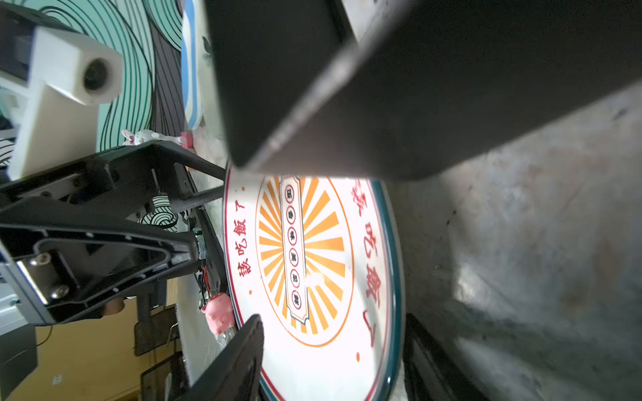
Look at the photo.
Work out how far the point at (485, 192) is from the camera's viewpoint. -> Along the camera's viewing axis, the point at (485, 192) is 3.0 in out.
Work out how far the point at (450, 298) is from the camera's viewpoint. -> Along the camera's viewing axis, the point at (450, 298) is 3.4 in out.
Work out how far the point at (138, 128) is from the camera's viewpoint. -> Along the camera's viewing axis, the point at (138, 128) is 19.2 in out.
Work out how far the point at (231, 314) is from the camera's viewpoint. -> Along the camera's viewing axis, the point at (231, 314) is 10.9 in out.
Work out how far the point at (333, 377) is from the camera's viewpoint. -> Along the camera's viewing axis, the point at (333, 377) is 4.9 in out.
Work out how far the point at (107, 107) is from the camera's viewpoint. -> Along the camera's viewing axis, the point at (107, 107) is 17.5 in out.
